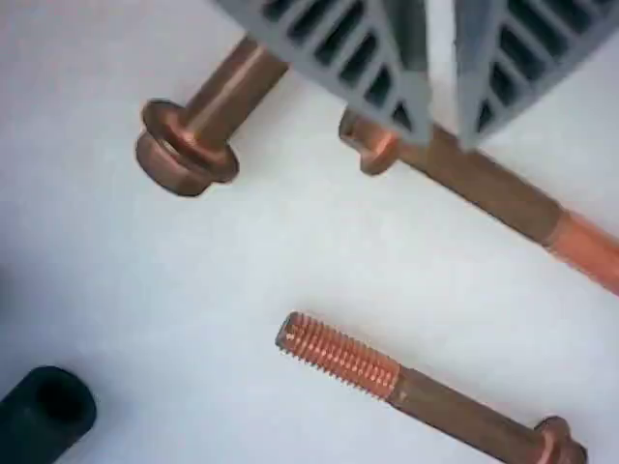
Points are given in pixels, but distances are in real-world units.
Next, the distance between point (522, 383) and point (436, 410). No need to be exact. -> Somewhere around 0.04 m.
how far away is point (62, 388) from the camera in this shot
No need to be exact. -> Maybe 0.16 m.
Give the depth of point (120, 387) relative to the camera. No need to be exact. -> Around 0.16 m.
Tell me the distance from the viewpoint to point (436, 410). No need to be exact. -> Depth: 0.15 m.
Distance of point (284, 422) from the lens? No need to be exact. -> Point (284, 422) sits about 0.16 m away.
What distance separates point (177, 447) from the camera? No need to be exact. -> Point (177, 447) sits about 0.16 m away.
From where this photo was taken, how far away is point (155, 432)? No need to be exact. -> Its depth is about 0.16 m.
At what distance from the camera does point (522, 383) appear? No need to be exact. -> Depth: 0.17 m.
